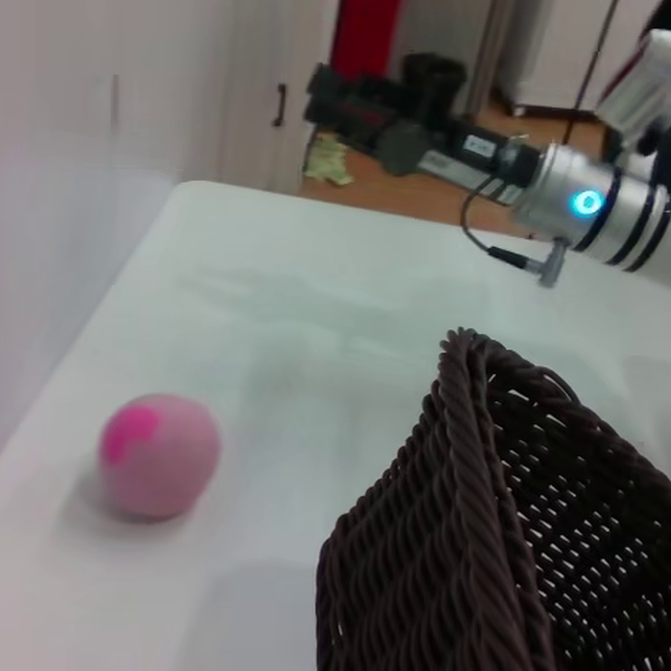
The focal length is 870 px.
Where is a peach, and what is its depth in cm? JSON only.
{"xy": [158, 456], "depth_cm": 44.4}
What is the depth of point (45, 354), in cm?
53.5
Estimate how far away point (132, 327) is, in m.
0.619
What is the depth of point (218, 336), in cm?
62.9
